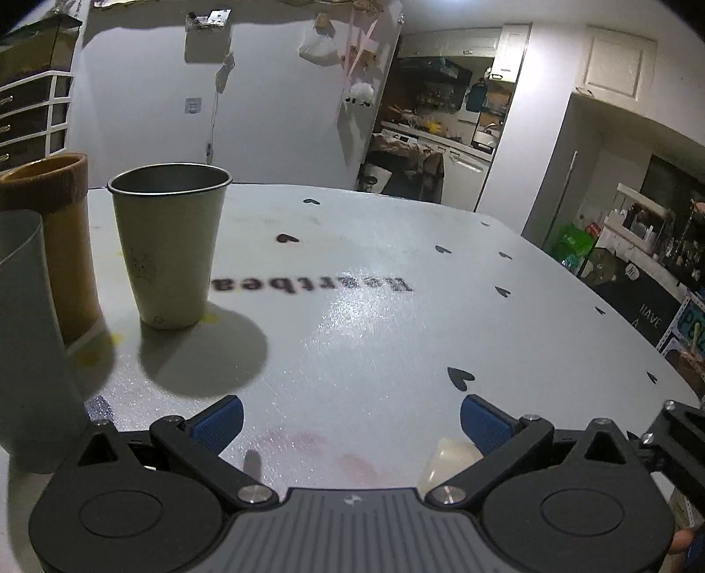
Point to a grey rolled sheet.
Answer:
(27, 344)

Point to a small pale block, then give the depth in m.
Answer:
(445, 461), 0.178 m

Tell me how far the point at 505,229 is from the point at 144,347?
30.49 inches

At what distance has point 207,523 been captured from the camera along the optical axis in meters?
0.050

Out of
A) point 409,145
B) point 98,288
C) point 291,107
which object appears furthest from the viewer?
point 409,145

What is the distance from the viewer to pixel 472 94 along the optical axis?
2.296 metres

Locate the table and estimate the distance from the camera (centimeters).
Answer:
[375, 309], 29.3 centimeters

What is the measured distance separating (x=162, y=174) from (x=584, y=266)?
1838mm

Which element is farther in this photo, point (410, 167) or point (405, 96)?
point (405, 96)

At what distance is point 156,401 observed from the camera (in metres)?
0.162

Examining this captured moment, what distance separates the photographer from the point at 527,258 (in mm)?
566

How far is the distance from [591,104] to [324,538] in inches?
82.46

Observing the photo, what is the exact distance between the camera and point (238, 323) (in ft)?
0.766

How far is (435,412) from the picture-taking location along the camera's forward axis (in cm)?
20.9

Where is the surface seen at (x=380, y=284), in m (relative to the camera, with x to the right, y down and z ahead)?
(0.030, -0.038, 0.334)

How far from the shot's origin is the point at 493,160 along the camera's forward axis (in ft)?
5.812

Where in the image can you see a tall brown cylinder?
[66,238]

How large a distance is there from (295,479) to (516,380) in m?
0.202

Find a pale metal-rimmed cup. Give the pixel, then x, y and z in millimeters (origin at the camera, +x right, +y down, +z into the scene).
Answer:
(170, 245), at (-106, -45, 167)

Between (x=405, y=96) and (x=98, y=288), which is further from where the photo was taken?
(x=405, y=96)

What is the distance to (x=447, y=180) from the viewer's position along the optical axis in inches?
85.08

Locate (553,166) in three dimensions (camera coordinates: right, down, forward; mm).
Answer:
(1122, -861, 1427)
